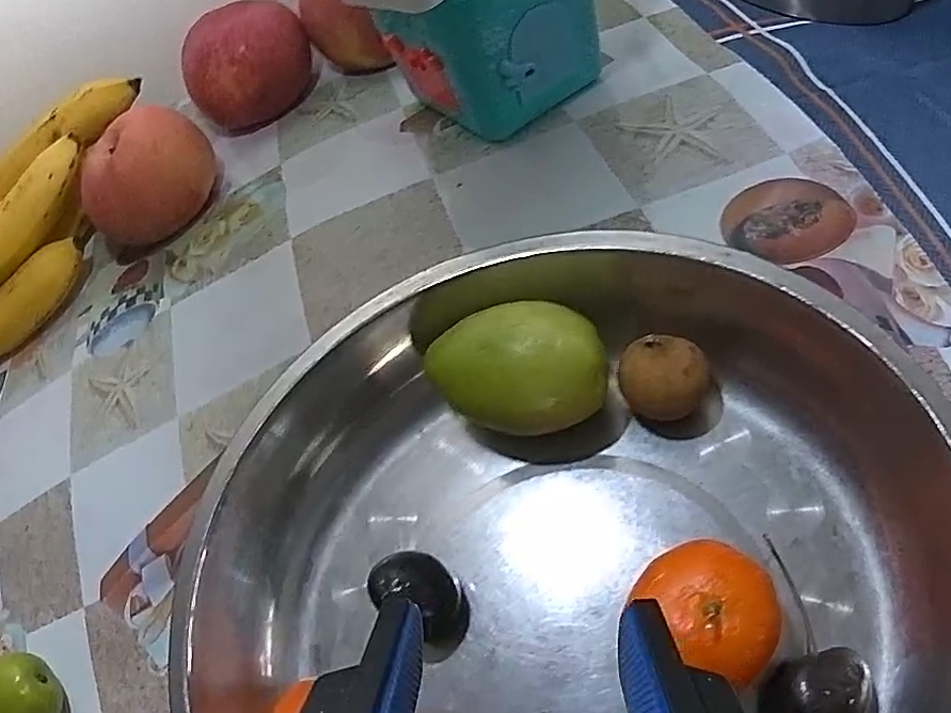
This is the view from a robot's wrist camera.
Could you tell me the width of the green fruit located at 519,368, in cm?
approximately 4.8 cm

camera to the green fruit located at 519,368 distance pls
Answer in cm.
approximately 18.1 cm

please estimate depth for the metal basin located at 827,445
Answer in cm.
approximately 17.8 cm

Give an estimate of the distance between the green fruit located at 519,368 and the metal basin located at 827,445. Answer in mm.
approximately 94 mm

